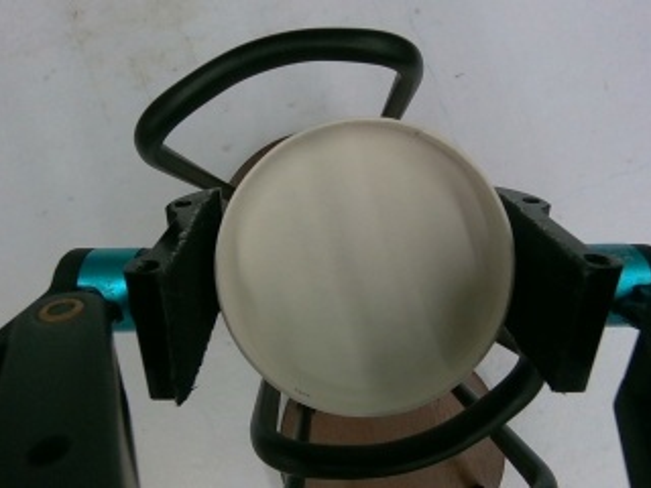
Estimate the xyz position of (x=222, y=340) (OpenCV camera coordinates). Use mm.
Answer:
(-51, 48, 217)

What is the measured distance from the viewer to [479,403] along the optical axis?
0.09 meters

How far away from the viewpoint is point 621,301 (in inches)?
3.12

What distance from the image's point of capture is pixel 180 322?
79mm

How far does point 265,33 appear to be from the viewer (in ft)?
0.71

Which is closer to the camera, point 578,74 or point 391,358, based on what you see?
point 391,358

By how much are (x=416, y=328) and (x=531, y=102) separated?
181 mm

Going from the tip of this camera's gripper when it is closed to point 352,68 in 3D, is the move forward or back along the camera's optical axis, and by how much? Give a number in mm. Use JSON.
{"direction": "forward", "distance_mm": 105}

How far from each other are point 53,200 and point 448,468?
0.752 feet

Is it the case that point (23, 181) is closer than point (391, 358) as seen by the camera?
No

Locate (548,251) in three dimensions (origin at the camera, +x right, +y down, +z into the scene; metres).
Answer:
(0.041, 0.001, 0.082)

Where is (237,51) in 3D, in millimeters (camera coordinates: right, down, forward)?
(-18, -40, 90)

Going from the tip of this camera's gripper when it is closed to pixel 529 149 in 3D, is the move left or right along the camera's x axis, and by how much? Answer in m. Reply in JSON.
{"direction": "right", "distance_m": 0.095}

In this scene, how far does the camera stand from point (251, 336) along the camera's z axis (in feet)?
0.28

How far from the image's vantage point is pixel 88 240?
214 millimetres

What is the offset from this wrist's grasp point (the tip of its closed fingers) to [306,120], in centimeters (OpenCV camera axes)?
(-1.6, -6.7, 10.4)

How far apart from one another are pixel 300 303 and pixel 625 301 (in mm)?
59

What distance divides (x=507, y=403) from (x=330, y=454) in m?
0.04

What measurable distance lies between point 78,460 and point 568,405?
237mm

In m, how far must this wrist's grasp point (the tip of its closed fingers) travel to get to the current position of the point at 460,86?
0.15

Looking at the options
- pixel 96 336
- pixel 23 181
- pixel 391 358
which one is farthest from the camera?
pixel 23 181

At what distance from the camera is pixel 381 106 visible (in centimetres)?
21.8

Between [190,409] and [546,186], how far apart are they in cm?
20.8

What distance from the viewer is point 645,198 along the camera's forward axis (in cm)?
22.3

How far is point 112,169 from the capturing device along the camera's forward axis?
0.21 m

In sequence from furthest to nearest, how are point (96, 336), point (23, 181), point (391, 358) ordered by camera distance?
point (23, 181) → point (391, 358) → point (96, 336)
